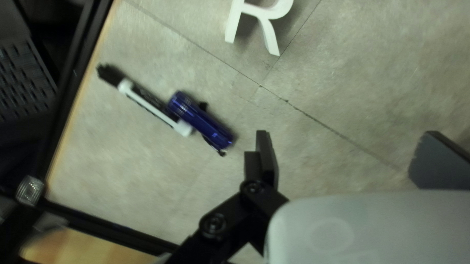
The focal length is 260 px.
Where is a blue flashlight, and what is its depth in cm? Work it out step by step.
Position in the image: (198, 119)
Endpoints: (171, 97), (228, 145)
Apparent size = sqrt((228 - 171)**2 + (145 - 97)**2) = 75 px
True size ~ 8.8 cm
Distance from the camera = focal length * true size / apparent size = 260 * 8.8 / 75 = 30.5 cm
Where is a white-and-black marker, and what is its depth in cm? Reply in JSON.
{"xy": [152, 105], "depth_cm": 30.1}
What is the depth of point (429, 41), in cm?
29.4
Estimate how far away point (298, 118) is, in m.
0.334
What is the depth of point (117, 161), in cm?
35.5
